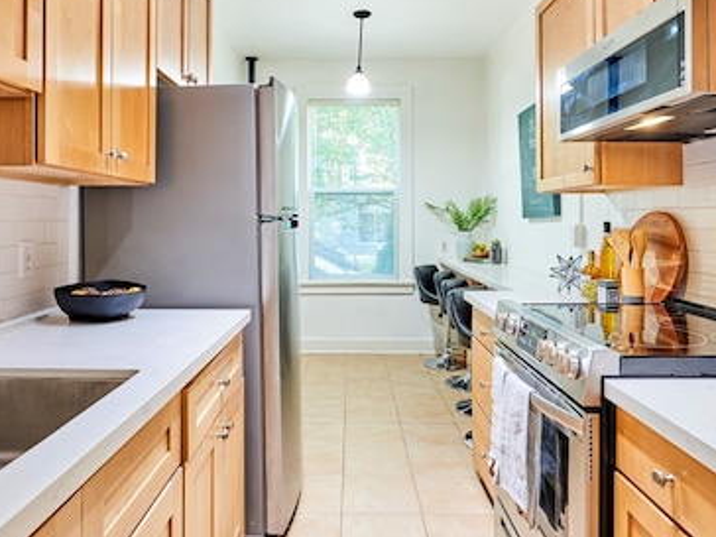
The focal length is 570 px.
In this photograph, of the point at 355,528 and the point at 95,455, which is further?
the point at 355,528

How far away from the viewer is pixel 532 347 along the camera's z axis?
5.76 ft

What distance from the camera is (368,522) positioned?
2.49 m

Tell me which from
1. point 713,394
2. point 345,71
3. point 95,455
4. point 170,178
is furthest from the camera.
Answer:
point 345,71

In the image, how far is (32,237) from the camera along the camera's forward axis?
6.18 ft

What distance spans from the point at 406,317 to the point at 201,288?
326 cm

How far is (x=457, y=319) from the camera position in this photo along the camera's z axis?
3487mm

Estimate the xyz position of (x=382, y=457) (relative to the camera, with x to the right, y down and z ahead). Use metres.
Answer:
(0.12, 0.99, 3.12)

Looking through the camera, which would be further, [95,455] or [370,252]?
[370,252]

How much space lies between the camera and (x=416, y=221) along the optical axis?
5.15 metres

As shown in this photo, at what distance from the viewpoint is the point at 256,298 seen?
2182mm

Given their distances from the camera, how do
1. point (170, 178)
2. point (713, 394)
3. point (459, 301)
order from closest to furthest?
point (713, 394), point (170, 178), point (459, 301)

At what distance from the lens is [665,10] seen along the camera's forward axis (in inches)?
53.9

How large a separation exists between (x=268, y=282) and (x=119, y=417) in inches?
46.6

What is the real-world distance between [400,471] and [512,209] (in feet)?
7.45

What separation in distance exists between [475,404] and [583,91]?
154 cm

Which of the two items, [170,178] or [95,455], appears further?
[170,178]

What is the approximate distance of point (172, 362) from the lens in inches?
54.8

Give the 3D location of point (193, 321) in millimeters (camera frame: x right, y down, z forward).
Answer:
(-549, 171, 1903)

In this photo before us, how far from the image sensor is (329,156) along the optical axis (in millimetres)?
5127

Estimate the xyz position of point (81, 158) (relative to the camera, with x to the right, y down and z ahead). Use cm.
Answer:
(-73, -29, 146)

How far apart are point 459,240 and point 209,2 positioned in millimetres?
2936

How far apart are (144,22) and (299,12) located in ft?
7.24
